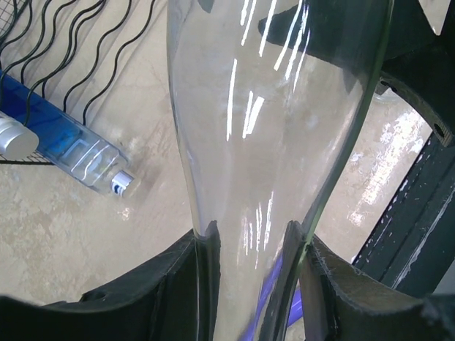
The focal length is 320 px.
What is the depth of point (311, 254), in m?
0.105
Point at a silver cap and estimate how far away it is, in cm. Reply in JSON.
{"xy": [12, 138], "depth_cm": 29.8}
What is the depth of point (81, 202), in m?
0.468
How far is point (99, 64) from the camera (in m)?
0.467
